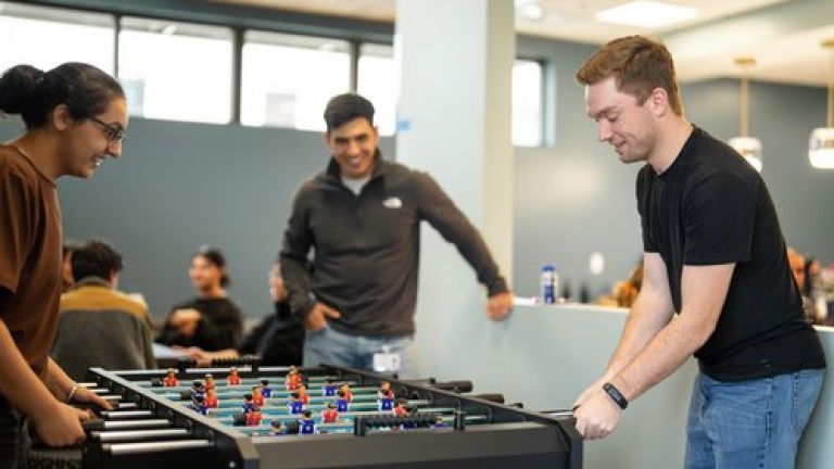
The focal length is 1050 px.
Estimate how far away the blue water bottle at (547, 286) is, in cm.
412.1
